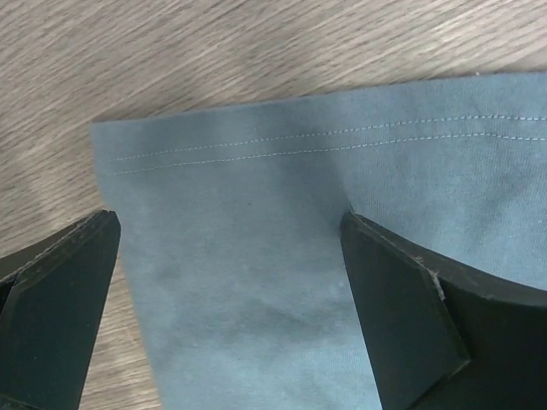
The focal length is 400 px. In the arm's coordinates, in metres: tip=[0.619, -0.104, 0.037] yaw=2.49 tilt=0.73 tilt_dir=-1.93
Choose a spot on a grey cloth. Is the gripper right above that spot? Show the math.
Grey cloth: at (231, 198)
Spot straight below the gripper: (239, 208)
Error right in the image ≈ -0.004 m
Error up in the image ≈ 0.005 m
Image right, in the arm's axes = (cos(yaw), sin(yaw)) = (cos(2.49), sin(2.49)) = (-0.795, 0.606)
Image up, in the arm's axes = (-sin(yaw), cos(yaw)) = (-0.606, -0.795)
Move = error right × image right + error up × image up = -0.004 × (-0.795, 0.606) + 0.005 × (-0.606, -0.795) = (0.000, -0.006) m
Target = tip + move = (0.619, -0.104) + (0.000, -0.006) = (0.619, -0.110) m
Length of the move = √(0.000² + (-0.006)²) = 0.006 m
Lined up (within 0.02 m)? 0.006 < 0.02, so yes
